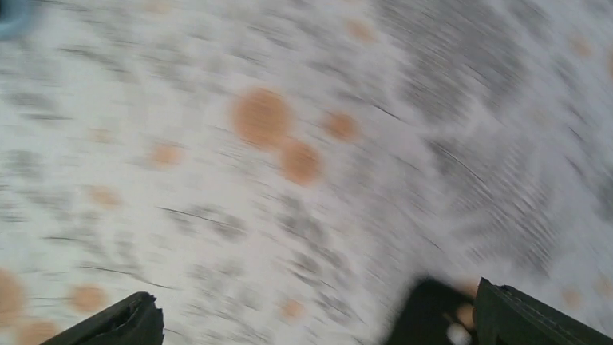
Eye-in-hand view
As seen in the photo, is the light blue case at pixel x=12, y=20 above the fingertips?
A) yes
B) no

A) yes

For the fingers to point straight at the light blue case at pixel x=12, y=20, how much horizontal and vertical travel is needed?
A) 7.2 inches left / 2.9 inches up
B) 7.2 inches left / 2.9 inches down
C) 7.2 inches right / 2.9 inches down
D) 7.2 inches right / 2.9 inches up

A) 7.2 inches left / 2.9 inches up

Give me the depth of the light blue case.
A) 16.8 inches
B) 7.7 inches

B) 7.7 inches

